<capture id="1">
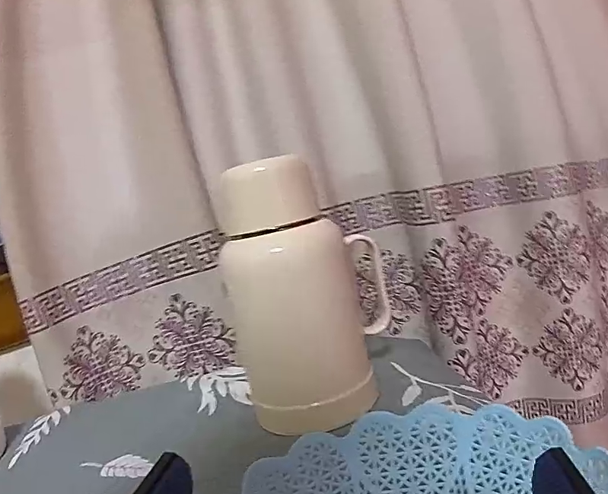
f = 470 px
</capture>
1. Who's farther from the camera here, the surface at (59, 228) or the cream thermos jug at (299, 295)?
The surface at (59, 228) is the farther one.
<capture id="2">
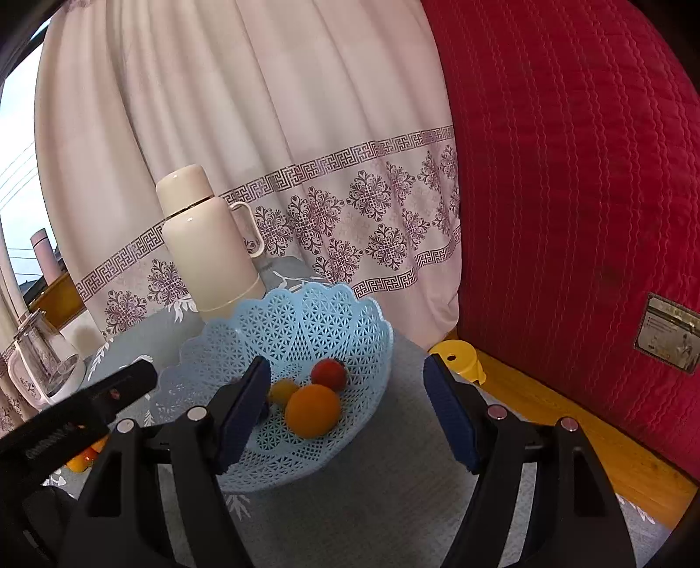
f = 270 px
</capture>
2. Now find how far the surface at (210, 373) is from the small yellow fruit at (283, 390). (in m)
It's about 0.103 meters.
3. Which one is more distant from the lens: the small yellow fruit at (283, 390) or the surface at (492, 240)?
The surface at (492, 240) sits farther back.
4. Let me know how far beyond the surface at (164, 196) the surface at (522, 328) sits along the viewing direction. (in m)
Roughly 0.522 meters farther from the camera.
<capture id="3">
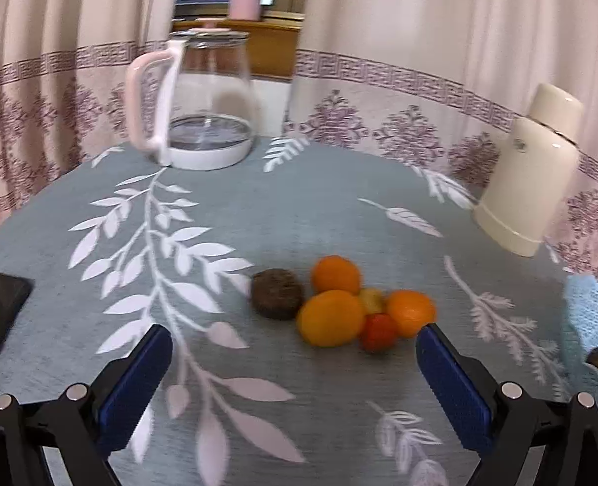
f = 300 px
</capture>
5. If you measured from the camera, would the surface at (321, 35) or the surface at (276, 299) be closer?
The surface at (276, 299) is the nearer one.
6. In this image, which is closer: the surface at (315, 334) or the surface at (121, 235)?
Closer: the surface at (315, 334)
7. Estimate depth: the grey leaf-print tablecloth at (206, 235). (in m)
The camera is 0.274 meters from the grey leaf-print tablecloth at (206, 235).
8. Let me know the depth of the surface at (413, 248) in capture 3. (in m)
The camera is 0.312 meters from the surface at (413, 248) in capture 3.
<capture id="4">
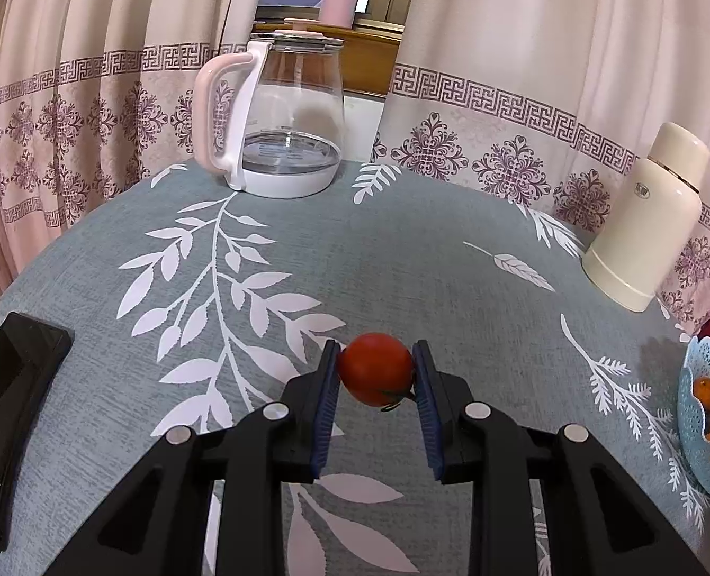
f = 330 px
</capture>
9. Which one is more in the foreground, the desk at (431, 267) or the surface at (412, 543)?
The surface at (412, 543) is in front.
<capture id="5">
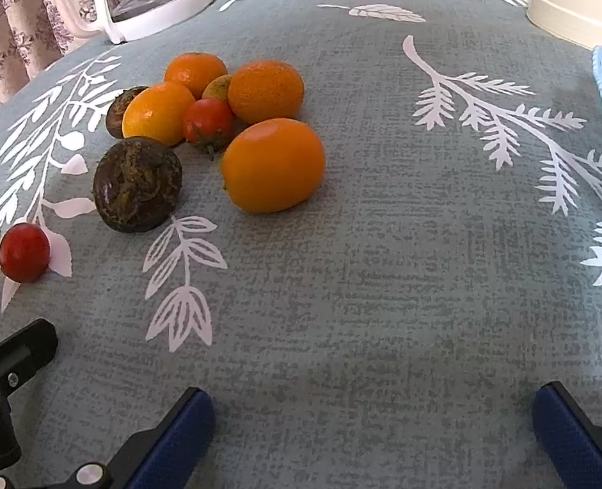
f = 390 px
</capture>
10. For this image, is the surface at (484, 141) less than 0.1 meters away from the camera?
no
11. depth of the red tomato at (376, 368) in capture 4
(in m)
0.108 meters or so.
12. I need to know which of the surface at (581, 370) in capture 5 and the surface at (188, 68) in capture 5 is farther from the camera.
I'd go with the surface at (188, 68) in capture 5.
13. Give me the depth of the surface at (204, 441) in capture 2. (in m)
Around 0.061 meters.
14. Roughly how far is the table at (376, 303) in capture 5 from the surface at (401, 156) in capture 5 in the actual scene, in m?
0.076 meters
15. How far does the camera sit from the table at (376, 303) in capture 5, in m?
It's 0.125 meters away.
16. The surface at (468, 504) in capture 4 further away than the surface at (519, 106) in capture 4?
no
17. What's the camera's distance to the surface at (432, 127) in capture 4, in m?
That's 0.479 meters.
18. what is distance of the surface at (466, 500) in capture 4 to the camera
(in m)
The surface at (466, 500) in capture 4 sits about 0.138 meters away.
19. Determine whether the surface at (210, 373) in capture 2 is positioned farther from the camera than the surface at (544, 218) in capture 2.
no
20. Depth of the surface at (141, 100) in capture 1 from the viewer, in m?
It's about 0.618 meters away.
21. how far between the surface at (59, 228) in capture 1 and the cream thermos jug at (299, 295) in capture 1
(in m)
They're about 0.425 meters apart.
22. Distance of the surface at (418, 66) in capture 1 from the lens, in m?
About 0.611 meters.
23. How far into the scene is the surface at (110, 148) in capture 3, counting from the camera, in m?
Somewhere near 0.399 meters.
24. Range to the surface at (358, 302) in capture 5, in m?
Its depth is about 0.127 meters.
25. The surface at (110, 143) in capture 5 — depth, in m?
About 0.237 meters from the camera.
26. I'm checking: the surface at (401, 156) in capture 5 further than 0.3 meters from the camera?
no
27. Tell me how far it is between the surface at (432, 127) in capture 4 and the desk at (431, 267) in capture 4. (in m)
Close to 0.313 meters.
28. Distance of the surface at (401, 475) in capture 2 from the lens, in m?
It's 0.132 meters away.
